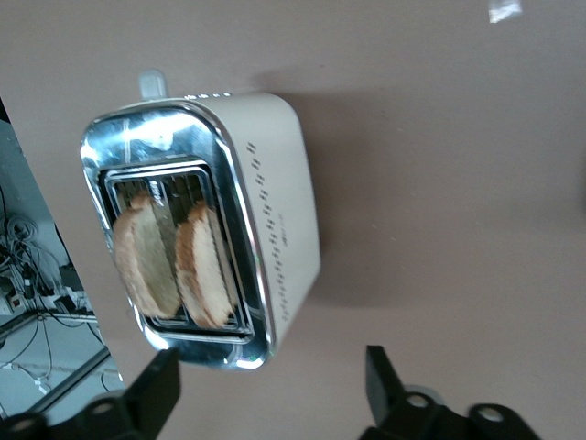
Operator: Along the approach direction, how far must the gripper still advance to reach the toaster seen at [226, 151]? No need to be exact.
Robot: ~10 centimetres.
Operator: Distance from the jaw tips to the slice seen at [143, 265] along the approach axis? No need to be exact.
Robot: ~11 centimetres.
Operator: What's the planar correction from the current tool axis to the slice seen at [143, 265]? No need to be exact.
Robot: Left by 11 centimetres, up by 2 centimetres.
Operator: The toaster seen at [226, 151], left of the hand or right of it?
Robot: Left.
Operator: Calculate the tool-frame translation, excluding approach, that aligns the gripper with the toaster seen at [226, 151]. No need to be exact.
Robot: Left by 4 centimetres, up by 11 centimetres.
